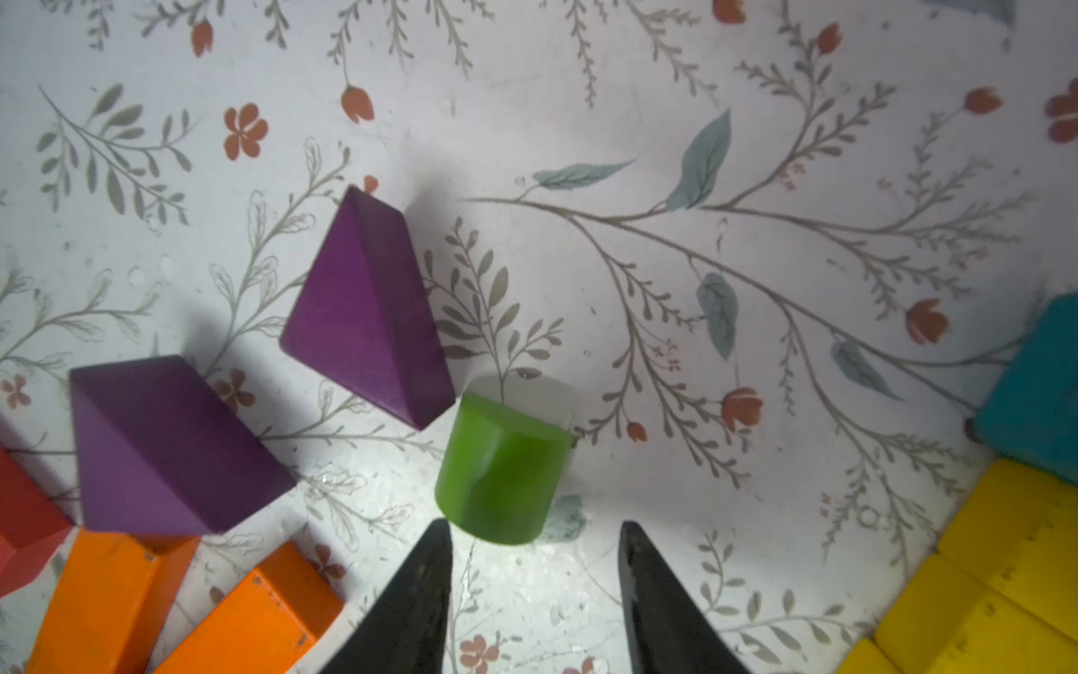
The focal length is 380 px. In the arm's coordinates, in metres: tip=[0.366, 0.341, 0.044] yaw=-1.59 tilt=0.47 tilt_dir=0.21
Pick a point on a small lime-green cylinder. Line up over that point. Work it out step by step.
Small lime-green cylinder: pixel (500, 468)
Going straight down, the gripper lands at: (541, 526)
Gap right in the image ~ -0.010 m
Gap up in the image ~ 0.017 m
Image right, in the arm's axes = (cos(yaw), sin(yaw)) = (cos(-1.59), sin(-1.59)) = (-0.019, -1.000)
Image up, in the arm's axes = (-sin(yaw), cos(yaw)) = (1.000, -0.019)
Move = gap right * image right + gap up * image up = -0.010 * (-0.019, -1.000) + 0.017 * (1.000, -0.019) = (0.017, 0.010) m
Target = tip + move = (0.366, 0.341) + (0.017, 0.010) = (0.383, 0.351) m
Distance to move = sqrt(0.017**2 + 0.010**2) = 0.01972 m
Lined up to begin with (within 0.02 m)? 0.01972 < 0.02, so yes
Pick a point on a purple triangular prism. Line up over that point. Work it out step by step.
Purple triangular prism: pixel (169, 450)
Going straight down, the gripper lands at: (541, 526)
Gap right in the image ~ -0.104 m
Gap up in the image ~ 0.018 m
Image right, in the arm's axes = (cos(yaw), sin(yaw)) = (cos(-1.59), sin(-1.59)) = (-0.019, -1.000)
Image up, in the arm's axes = (-sin(yaw), cos(yaw)) = (1.000, -0.019)
Move = gap right * image right + gap up * image up = -0.104 * (-0.019, -1.000) + 0.018 * (1.000, -0.019) = (0.020, 0.104) m
Target = tip + move = (0.366, 0.341) + (0.020, 0.104) = (0.386, 0.445) m
Distance to move = sqrt(0.020**2 + 0.104**2) = 0.106 m
Lined up to begin with (within 0.02 m)? 0.106 >= 0.02, so no
